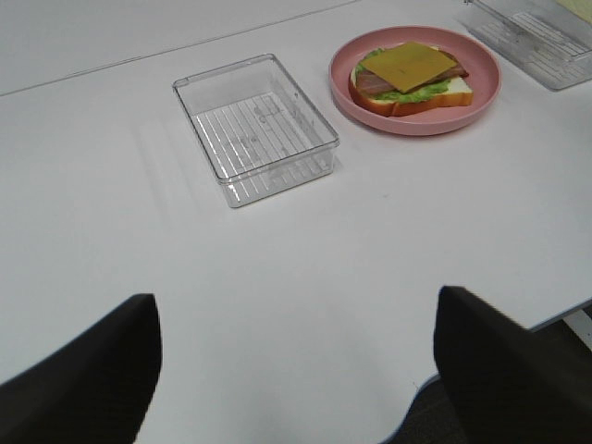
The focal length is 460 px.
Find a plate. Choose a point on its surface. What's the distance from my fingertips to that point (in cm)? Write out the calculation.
Where the fingertips would meet: pixel (294, 321), depth ≈ 12.1 cm
Plate: pixel (438, 120), depth ≈ 54.2 cm
Forward = object depth - fingertip depth = 54.2 - 12.1 = 42.1 cm
Right of the fingertips ≈ 17.1 cm
Down from the fingertips ≈ -12.8 cm
Distance = √(forward² + right² + down²) = √(42.1² + 17.1² + (-12.8)²) = 47.2 cm
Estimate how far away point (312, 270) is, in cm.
42.1
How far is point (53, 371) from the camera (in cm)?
8.1
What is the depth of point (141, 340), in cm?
10.6
